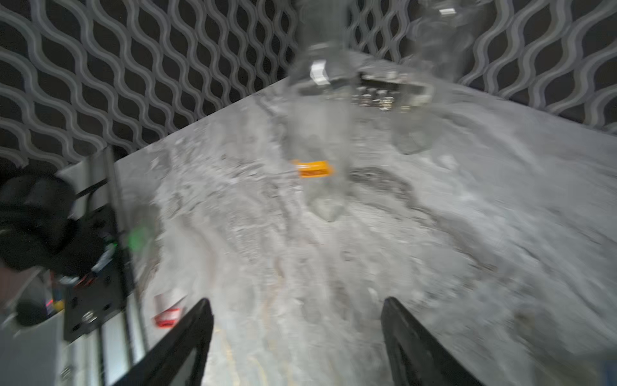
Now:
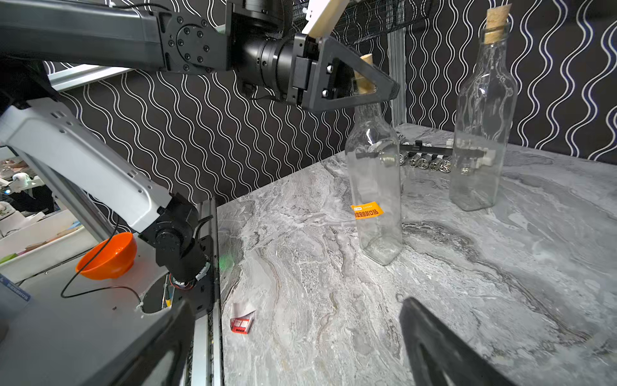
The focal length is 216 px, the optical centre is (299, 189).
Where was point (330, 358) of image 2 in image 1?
[279, 334]
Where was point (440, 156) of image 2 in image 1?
[382, 92]
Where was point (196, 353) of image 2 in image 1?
[111, 364]
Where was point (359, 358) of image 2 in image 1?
[309, 328]
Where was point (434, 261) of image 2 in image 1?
[377, 212]
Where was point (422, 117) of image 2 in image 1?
[363, 42]
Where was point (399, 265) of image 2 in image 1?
[344, 219]
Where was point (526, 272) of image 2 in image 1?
[453, 214]
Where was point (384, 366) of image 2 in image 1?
[333, 331]
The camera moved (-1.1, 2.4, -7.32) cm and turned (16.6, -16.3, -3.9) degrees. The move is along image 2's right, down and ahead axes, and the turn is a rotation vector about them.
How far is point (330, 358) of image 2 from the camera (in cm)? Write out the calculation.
Same point in image 1: (279, 334)
Lens distortion: small, but non-square pixels can throw off triangulation
Estimated depth: about 26.0 cm
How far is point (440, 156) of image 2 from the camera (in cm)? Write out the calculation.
Same point in image 1: (382, 92)
Lens distortion: small, but non-square pixels can throw off triangulation
Estimated depth: about 51.6 cm
